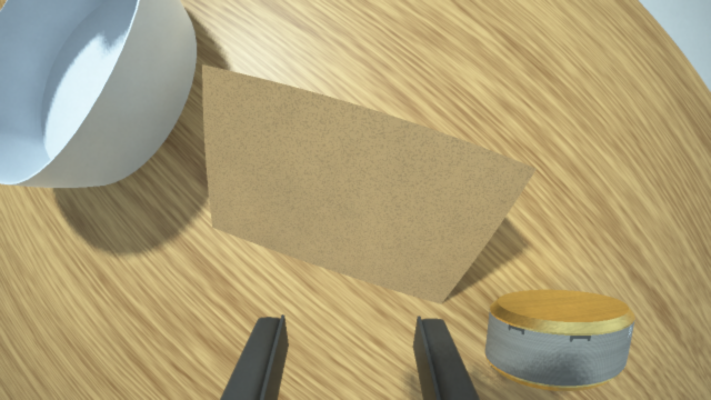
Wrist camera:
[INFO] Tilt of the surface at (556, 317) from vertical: 1°
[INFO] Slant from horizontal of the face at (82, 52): 0°
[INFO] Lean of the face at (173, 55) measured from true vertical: 4°
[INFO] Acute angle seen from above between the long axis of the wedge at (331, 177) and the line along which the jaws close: 18°
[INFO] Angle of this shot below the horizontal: 87°
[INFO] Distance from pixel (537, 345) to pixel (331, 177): 12 centimeters
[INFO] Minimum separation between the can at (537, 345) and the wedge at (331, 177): 2 centimeters
